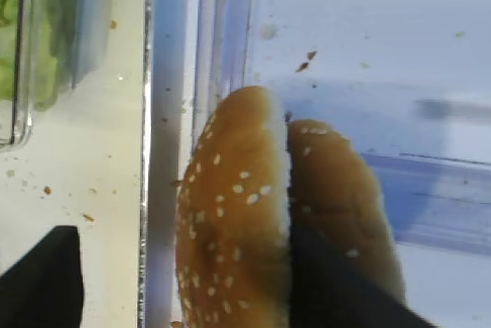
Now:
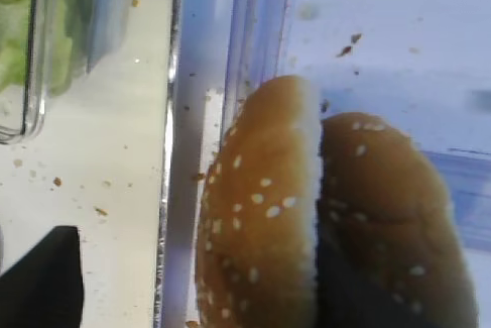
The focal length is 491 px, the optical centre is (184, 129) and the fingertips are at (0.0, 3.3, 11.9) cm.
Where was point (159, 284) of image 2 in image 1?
[142, 283]
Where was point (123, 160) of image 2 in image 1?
[107, 169]
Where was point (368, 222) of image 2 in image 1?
[312, 213]
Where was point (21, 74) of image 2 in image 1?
[10, 89]
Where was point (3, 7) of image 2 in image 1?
out of view
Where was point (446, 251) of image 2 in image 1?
[375, 236]
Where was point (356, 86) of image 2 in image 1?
[315, 97]
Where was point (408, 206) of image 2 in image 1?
[345, 198]
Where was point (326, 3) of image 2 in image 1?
[284, 24]
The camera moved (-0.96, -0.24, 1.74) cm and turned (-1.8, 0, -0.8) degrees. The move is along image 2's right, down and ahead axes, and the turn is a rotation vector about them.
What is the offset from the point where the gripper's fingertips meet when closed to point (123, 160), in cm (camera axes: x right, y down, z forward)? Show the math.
Match in image 1: (107, 169)
Lens distortion: small
Without the rotation = (107, 169) rotated by (1.8, 0, 0.8) degrees = (107, 152)
Shift in x = 107 − 123 = -16 px
Pixels from centre = 107 − 184 = -77 px
Depth = (focal length × move right − pixels from centre × move ahead) ÷ shift = (491 × (-0.96) − (-77) × 1.74) ÷ (-16) = (-471.36 − (-133.98)) ÷ (-16) = -337.38 ÷ (-16) = 21.1 cm
Right of the camera = (x − centre x) × depth ÷ focal length = (123 − 184) × 21.1 ÷ 491 = -2.6 cm
Down from the camera = (y − centre y) × depth ÷ focal length = (160 − 129) × 21.1 ÷ 491 = 1.3 cm
From the fingertips = (right, down, depth) − fingertips = (-2.6, 1.3, 21.1) − (0.0, 3.3, 11.9) = (-2.6, -2.0, 9.2) cm
Is that point where the fingertips would close? no
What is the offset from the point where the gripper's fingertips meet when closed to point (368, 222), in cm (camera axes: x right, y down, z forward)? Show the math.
Match in image 1: (312, 213)
Lens distortion: small
Without the rotation = (312, 213) rotated by (1.8, 0, 0.8) degrees = (310, 199)
Shift in x = 310 − 368 = -58 px
Pixels from centre = 310 − 184 = 126 px
Depth = (focal length × move right − pixels from centre × move ahead) ÷ shift = (491 × (-0.96) − 126 × 1.74) ÷ (-58) = (-471.36 − 219.24) ÷ (-58) = -690.6 ÷ (-58) = 11.9 cm
Right of the camera = (x − centre x) × depth ÷ focal length = (368 − 184) × 11.9 ÷ 491 = 4.5 cm
Down from the camera = (y − centre y) × depth ÷ focal length = (222 − 129) × 11.9 ÷ 491 = 2.3 cm
From the fingertips = (right, down, depth) − fingertips = (4.5, 2.3, 11.9) − (0.0, 3.3, 11.9) = (4.5, -1.0, 0.0) cm
Is that point where the fingertips would close? maybe
